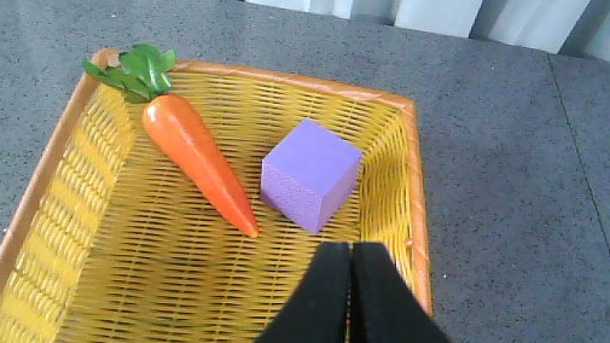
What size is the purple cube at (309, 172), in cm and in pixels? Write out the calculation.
True size ≈ 7.9 cm
Edges: (282, 212), (335, 135)
Size in the image = √((335 − 282)² + (212 − 135)²) = 93 px
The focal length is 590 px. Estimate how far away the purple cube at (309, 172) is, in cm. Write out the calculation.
Distance = focal length × true size ÷ size in the image = 590 × 7.9 ÷ 93 = 50.1 cm
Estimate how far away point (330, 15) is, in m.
0.715
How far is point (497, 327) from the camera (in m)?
0.502
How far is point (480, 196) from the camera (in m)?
0.588
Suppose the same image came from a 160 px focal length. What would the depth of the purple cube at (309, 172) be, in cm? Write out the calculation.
Distance = focal length × true size ÷ size in the image = 160 × 7.9 ÷ 93 = 13.6 cm
